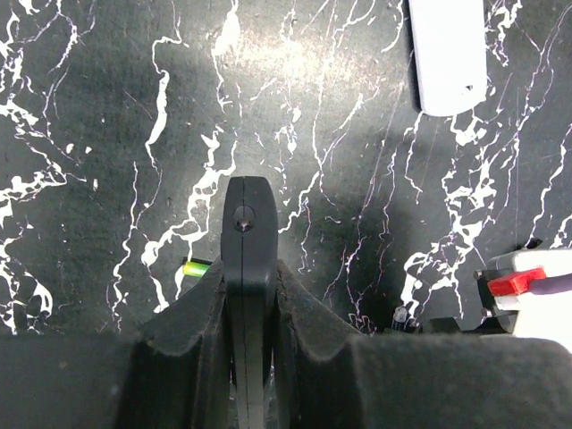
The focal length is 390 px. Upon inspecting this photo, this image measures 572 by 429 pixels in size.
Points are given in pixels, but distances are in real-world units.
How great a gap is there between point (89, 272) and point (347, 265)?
202mm

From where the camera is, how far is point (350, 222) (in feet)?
1.014

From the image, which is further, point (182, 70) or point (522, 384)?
point (182, 70)

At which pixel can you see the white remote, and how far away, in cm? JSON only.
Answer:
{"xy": [448, 54], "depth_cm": 25.8}

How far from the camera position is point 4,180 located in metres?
0.245

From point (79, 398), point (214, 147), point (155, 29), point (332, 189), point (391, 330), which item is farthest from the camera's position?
point (391, 330)

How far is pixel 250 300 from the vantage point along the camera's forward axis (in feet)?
0.311

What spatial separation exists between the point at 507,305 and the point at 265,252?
0.156 m

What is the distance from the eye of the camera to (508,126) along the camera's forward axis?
0.308 m

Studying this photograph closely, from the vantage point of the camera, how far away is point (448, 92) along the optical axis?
26.8 cm

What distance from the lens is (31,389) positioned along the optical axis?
0.029 meters

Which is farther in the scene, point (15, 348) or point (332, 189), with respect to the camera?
point (332, 189)

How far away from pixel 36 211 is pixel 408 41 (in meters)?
0.282

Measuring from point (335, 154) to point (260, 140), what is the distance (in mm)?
57

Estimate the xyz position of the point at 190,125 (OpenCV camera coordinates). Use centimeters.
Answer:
(-6.4, -6.0, 25.8)

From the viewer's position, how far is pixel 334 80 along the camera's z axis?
0.268m

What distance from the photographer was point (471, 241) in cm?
33.9

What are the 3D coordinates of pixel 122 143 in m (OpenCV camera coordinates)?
(-0.110, -0.048, 0.253)
